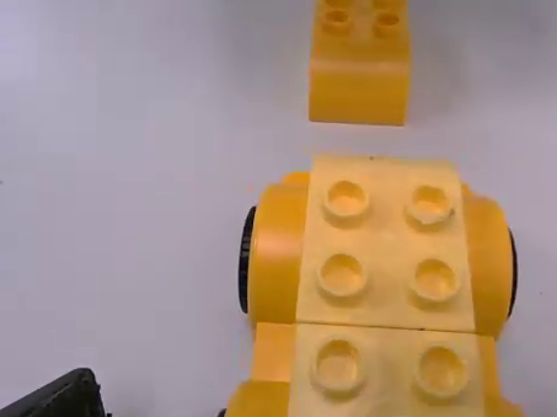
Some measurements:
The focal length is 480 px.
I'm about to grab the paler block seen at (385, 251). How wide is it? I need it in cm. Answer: Approximately 3.1 cm.
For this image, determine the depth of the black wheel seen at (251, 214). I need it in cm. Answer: Approximately 10.9 cm.
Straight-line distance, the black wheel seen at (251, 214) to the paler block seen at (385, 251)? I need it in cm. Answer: Approximately 3.4 cm.
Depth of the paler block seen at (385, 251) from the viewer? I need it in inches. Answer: Approximately 3.6 in.
